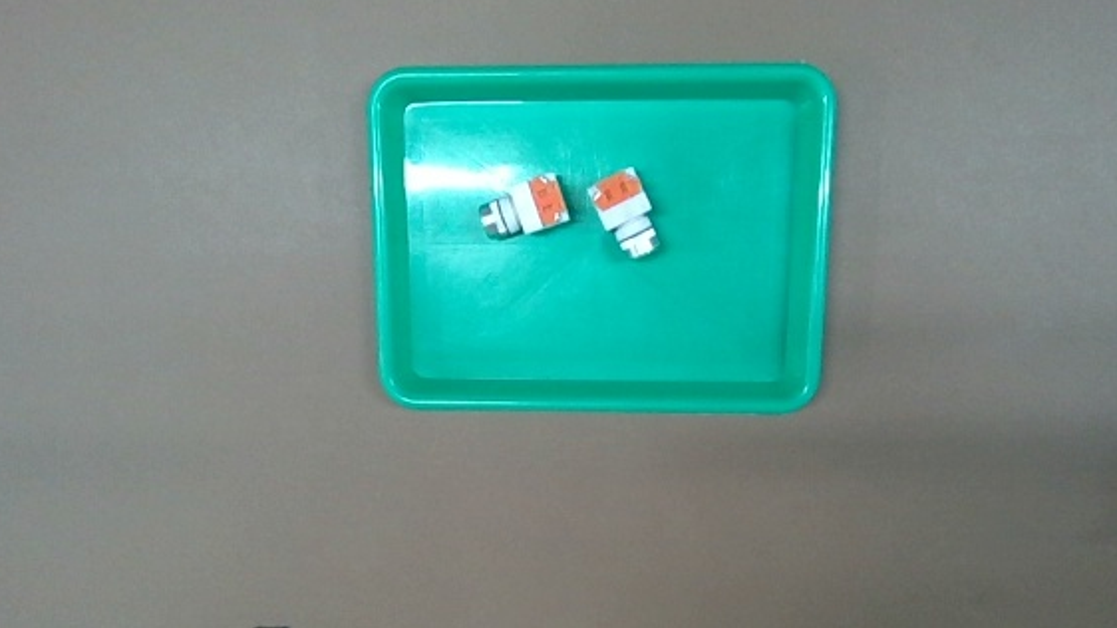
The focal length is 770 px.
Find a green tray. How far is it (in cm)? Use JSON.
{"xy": [547, 320], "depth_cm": 60.7}
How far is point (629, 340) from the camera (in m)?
0.607
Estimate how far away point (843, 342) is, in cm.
60.0
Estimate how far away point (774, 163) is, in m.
0.575
